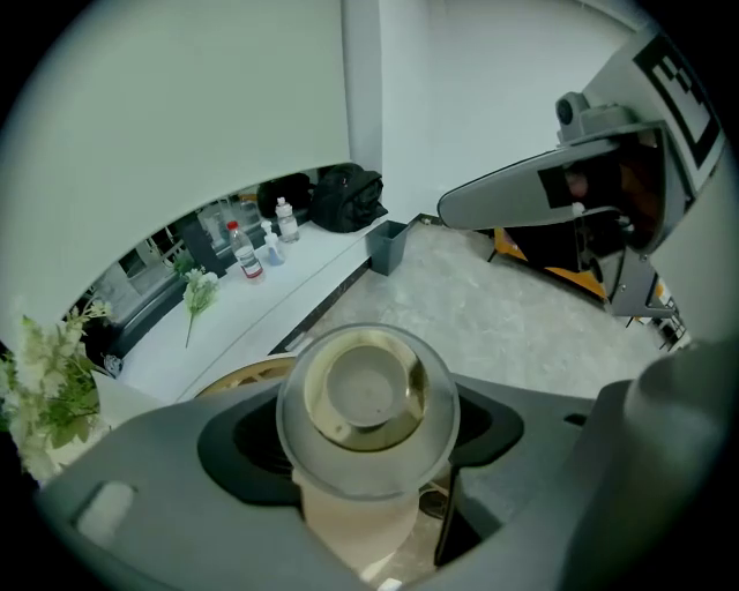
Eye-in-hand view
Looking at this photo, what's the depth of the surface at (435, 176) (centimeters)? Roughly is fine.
Approx. 159 centimeters.
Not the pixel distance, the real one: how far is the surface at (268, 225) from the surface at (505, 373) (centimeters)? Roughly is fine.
Approx. 118 centimeters.
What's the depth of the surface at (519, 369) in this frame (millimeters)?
Approx. 662 millimeters.
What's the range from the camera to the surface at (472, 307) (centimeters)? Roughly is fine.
Approx. 97 centimeters.
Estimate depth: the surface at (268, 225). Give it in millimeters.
Approx. 542 millimeters.
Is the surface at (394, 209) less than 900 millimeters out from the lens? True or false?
False.
